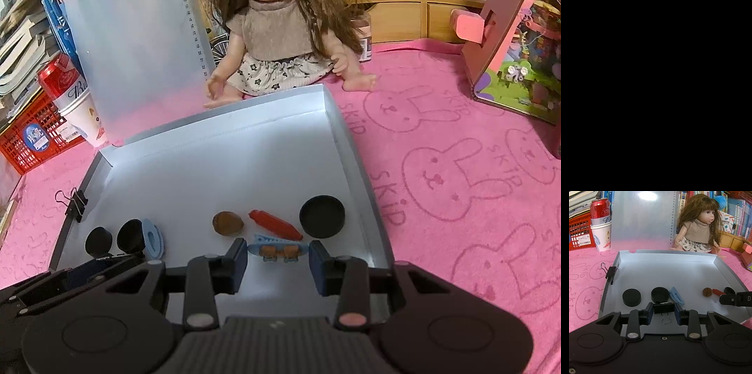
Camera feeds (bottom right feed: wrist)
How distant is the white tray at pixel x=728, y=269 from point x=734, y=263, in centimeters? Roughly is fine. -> 16
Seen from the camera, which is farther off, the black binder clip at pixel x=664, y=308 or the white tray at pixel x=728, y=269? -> white tray
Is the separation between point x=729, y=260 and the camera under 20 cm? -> no
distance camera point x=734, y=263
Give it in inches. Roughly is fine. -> 14
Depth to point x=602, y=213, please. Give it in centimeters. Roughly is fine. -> 23
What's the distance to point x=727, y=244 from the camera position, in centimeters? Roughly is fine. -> 44
